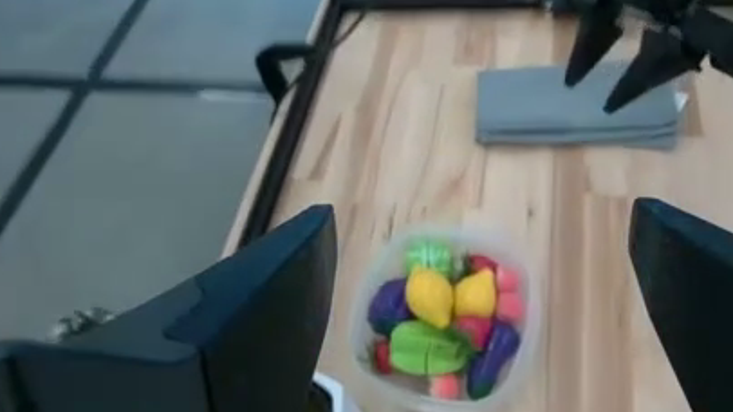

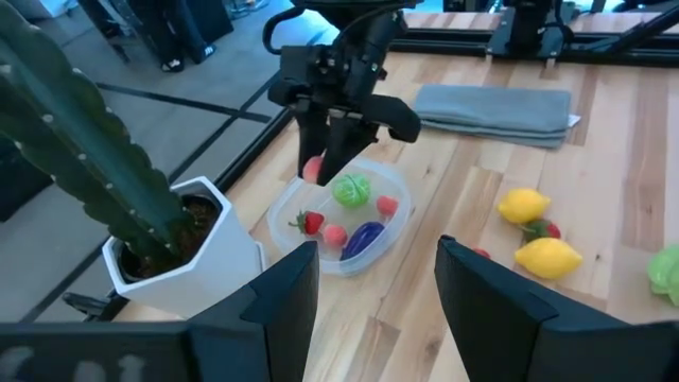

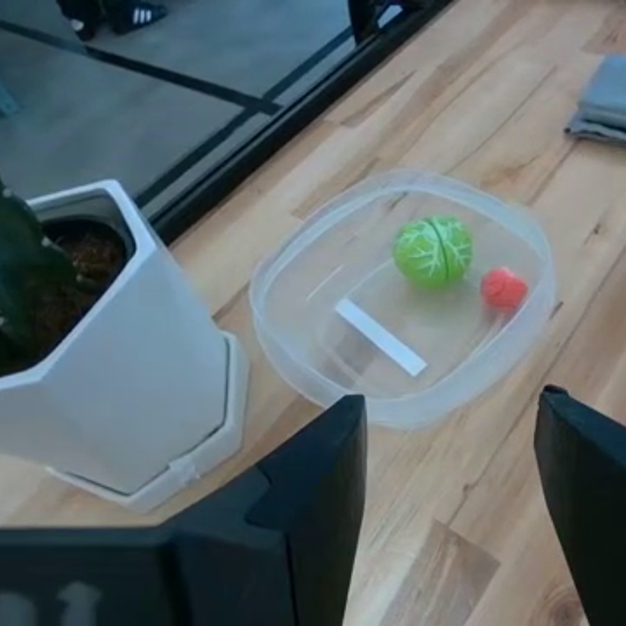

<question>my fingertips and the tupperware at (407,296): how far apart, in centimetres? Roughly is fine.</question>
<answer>28</answer>
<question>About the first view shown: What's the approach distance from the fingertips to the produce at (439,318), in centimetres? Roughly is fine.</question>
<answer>34</answer>
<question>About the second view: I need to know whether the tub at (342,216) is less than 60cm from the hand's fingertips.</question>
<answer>yes</answer>
